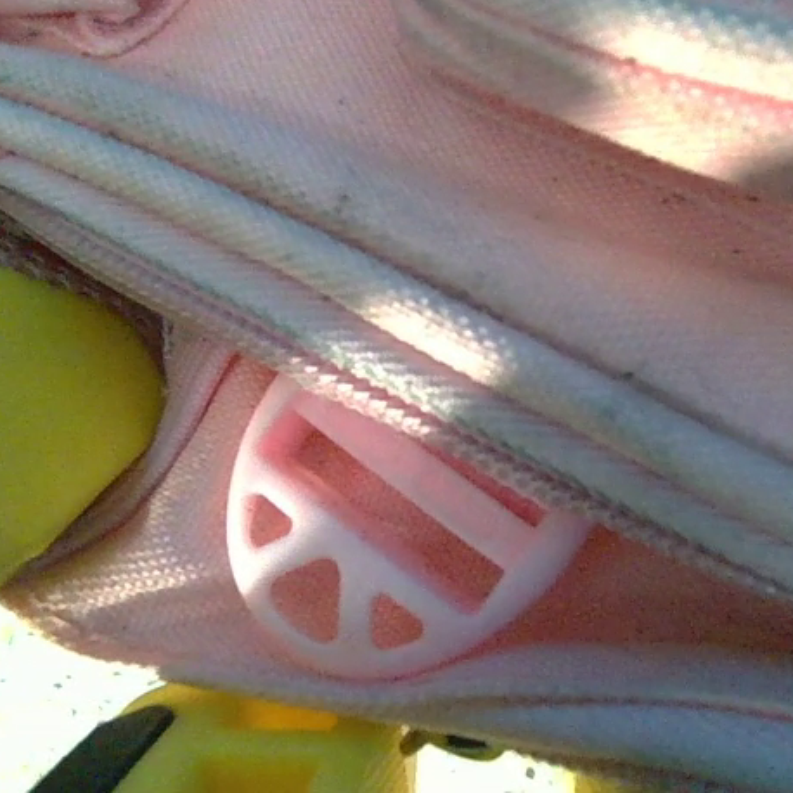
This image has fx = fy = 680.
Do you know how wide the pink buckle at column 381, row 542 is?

33mm

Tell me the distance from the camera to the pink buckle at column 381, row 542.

72mm

